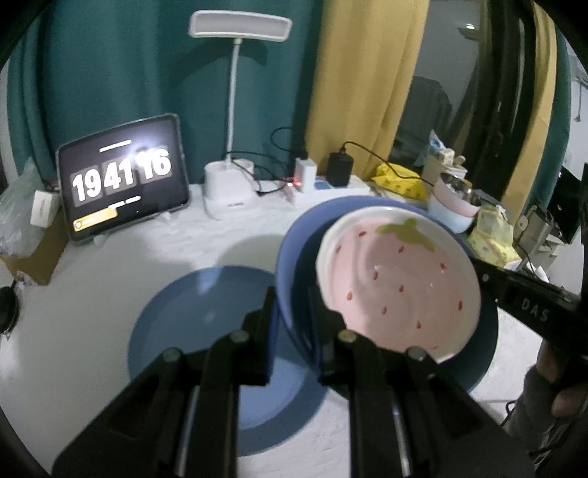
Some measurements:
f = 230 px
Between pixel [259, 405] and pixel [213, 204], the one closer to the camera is pixel [259, 405].
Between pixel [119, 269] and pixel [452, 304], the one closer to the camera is pixel [452, 304].
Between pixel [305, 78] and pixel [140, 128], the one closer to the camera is pixel [140, 128].
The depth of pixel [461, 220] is 360 mm.
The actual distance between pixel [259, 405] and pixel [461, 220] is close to 460 mm.
